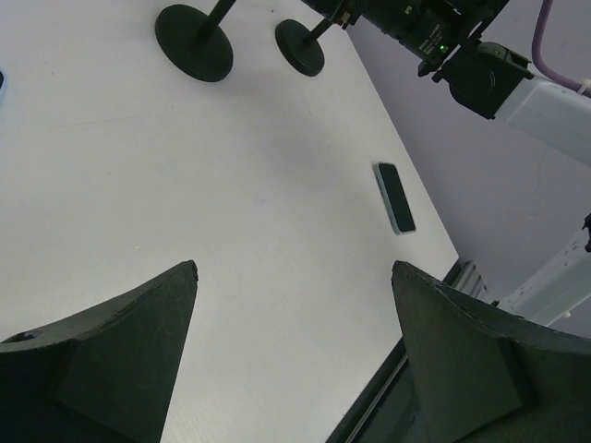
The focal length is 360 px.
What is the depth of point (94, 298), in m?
0.322
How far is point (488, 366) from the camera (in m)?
0.075
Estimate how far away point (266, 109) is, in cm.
55.9
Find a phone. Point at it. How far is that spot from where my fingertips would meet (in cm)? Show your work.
Where the fingertips would meet: pixel (293, 268), depth ≈ 14.9 cm
Phone: pixel (386, 173), depth ≈ 73.0 cm
Forward = object depth - fingertip depth = 73.0 - 14.9 = 58.1 cm
Right of the fingertips ≈ 18.1 cm
Down from the fingertips ≈ -12.6 cm
Total distance = √(forward² + right² + down²) = √(58.1² + 18.1² + (-12.6)²) = 62.1 cm
